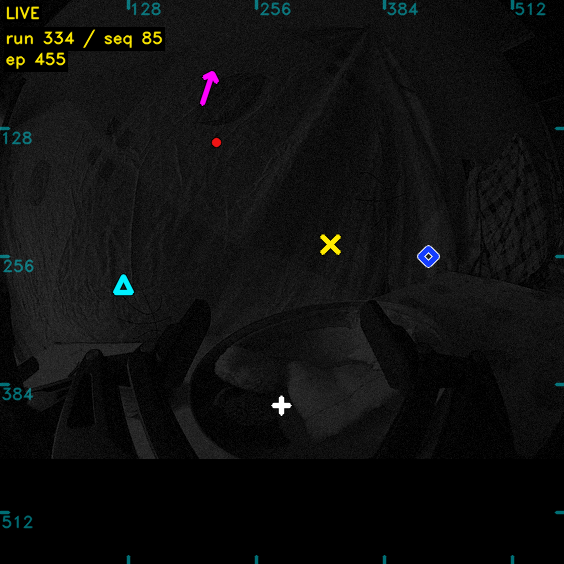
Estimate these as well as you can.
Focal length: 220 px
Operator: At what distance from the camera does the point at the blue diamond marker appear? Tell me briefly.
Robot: The point at the blue diamond marker sits about 44.3 centimeters away.
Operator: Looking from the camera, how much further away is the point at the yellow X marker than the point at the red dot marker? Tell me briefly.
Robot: It's 7.7 centimeters deeper.
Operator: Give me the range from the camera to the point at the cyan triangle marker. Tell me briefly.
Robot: 33.3 centimeters.
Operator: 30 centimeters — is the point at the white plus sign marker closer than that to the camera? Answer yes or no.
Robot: yes
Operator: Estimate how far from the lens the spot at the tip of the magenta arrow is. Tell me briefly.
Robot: I'd say 33.2 centimeters.
